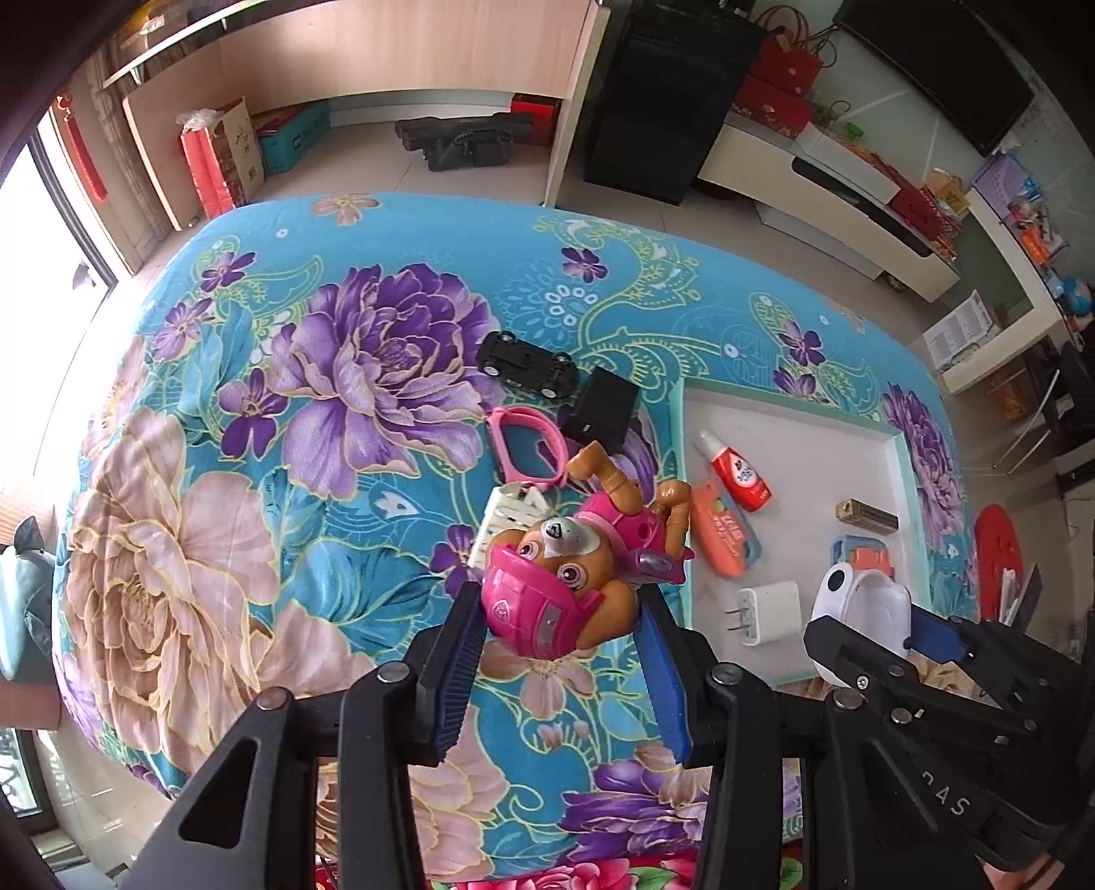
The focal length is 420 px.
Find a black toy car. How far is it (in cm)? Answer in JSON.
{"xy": [526, 365], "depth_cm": 28.8}
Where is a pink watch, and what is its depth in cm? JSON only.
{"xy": [514, 415], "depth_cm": 28.7}
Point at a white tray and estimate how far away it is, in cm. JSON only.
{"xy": [819, 455], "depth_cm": 34.1}
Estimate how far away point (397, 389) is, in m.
0.29
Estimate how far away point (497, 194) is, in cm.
97.0
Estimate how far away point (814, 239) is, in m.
1.18
